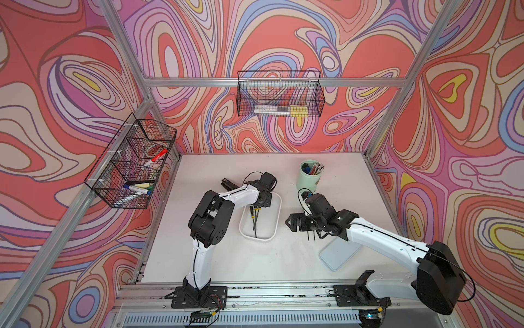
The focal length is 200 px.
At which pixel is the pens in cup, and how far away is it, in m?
(318, 167), 0.918 m
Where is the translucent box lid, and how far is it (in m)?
(335, 255), 0.828 m
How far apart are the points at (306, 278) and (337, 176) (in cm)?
57.2
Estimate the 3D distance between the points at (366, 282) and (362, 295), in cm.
5.4
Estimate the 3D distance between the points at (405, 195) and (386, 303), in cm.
48.1
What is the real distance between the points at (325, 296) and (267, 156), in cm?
77.3
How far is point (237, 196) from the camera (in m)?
0.618
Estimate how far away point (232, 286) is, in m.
0.781
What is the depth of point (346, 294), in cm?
75.3
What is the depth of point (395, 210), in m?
1.025
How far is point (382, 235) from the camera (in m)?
0.510
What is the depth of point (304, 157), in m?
1.222
